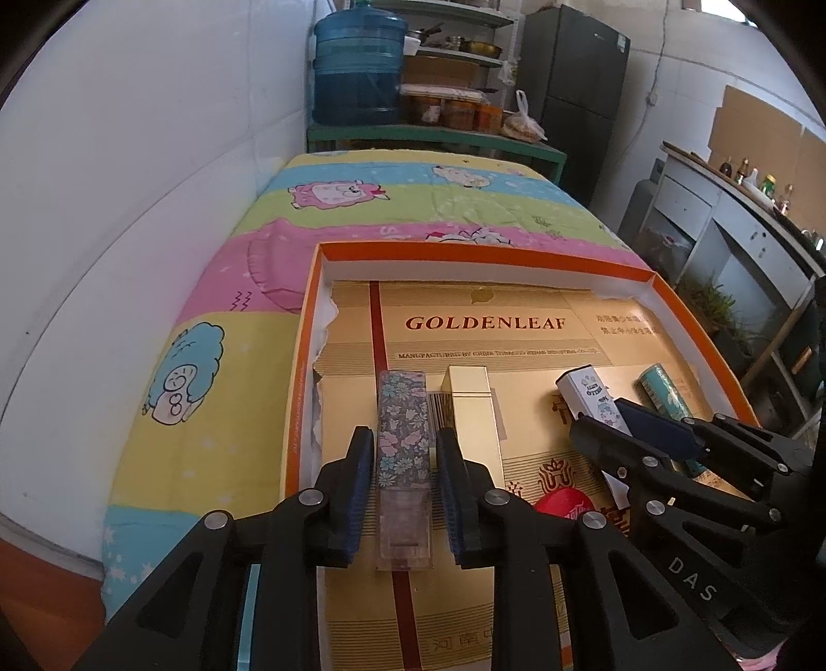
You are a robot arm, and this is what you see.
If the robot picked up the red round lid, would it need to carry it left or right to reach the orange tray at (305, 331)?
left
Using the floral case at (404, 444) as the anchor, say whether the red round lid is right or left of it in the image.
right
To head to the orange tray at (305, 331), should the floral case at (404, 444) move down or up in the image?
up
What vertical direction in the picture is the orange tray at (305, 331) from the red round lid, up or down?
up
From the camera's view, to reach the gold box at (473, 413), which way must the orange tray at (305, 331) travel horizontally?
right
